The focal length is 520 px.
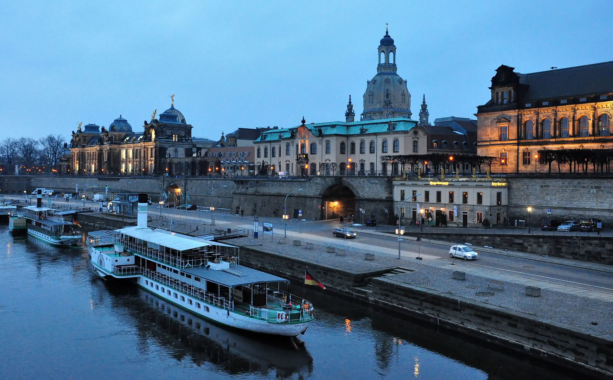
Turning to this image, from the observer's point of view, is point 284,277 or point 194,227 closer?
point 284,277

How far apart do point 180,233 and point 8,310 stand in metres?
27.1

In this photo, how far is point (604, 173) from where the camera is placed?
5047cm

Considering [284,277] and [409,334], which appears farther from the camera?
[284,277]

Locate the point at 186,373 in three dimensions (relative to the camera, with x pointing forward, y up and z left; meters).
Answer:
(26.59, -9.43, 6.20)

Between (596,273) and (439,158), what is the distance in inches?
1133

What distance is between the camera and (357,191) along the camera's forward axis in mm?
71438

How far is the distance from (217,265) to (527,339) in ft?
67.7

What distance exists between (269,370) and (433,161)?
44414 mm

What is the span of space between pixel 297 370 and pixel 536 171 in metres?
45.2

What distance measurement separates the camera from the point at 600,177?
50.0 metres

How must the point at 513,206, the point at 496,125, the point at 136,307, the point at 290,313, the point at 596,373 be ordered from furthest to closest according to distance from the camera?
the point at 496,125 > the point at 513,206 > the point at 136,307 > the point at 290,313 > the point at 596,373

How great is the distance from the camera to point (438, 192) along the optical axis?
196 ft

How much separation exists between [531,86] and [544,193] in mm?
19847

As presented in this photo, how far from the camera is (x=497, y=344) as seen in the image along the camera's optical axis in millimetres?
28328

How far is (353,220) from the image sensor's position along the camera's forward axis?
72.7m

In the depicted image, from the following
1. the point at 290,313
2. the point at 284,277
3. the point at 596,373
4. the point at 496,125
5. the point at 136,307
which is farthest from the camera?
the point at 496,125

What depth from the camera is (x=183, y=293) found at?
3706 centimetres

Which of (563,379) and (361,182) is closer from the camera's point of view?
(563,379)

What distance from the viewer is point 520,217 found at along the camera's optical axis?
56.1m

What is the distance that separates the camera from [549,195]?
5403 centimetres

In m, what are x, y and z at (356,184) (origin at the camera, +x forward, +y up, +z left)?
(71.75, 0.81, -6.94)

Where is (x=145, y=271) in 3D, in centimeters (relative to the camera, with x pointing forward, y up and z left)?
(4325, -682, 1350)
